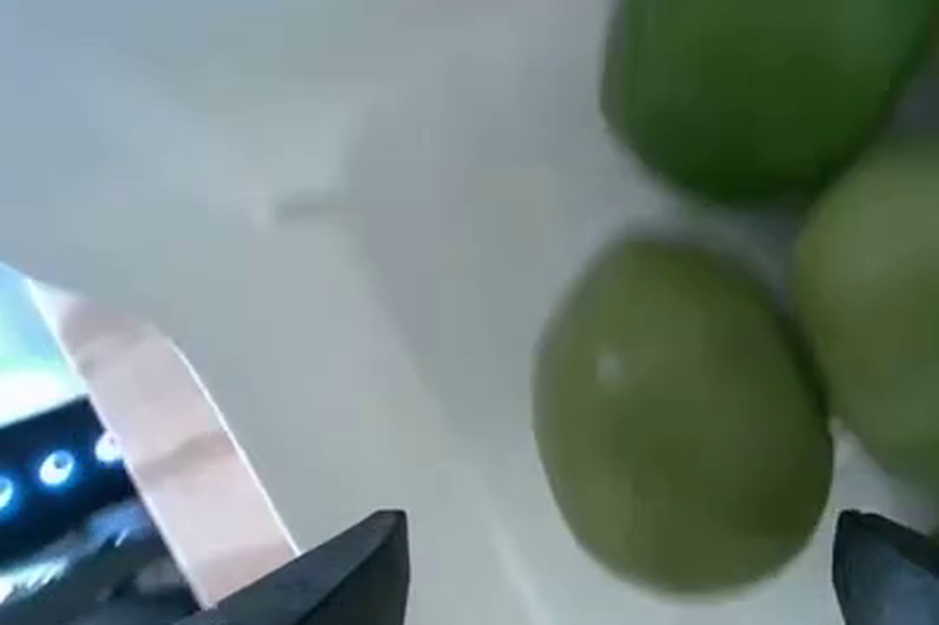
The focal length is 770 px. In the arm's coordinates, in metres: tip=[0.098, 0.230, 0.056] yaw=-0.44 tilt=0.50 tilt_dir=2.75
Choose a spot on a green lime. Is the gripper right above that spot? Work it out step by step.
Green lime: at (680, 415)
Where the gripper would land: (661, 504)
Offset right in the image ≈ 0.002 m
Offset up in the image ≈ 0.015 m
Image right, in the arm's axes = (cos(yaw), sin(yaw)) = (cos(-0.44), sin(-0.44)) = (0.905, -0.426)
Image up, in the arm's axes = (-sin(yaw), cos(yaw)) = (0.426, 0.905)
Move = offset right × image right + offset up × image up = 0.002 × (0.905, -0.426) + 0.015 × (0.426, 0.905) = (0.008, 0.013) m
New position = tip + move = (0.098, 0.230) + (0.008, 0.013) = (0.106, 0.243) m
Length of the move = √(0.008² + 0.013²) = 0.015 m
Lined up (within 0.02 m)? 0.015 < 0.02, so yes
